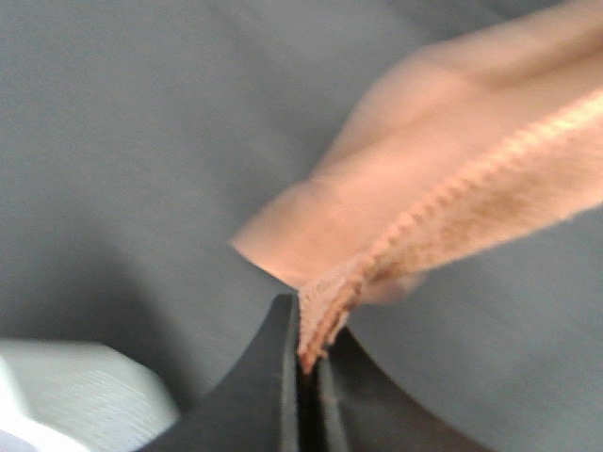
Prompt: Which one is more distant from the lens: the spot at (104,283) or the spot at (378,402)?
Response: the spot at (104,283)

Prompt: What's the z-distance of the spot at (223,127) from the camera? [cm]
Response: 46.6 cm

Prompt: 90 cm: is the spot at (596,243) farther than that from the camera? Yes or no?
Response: no

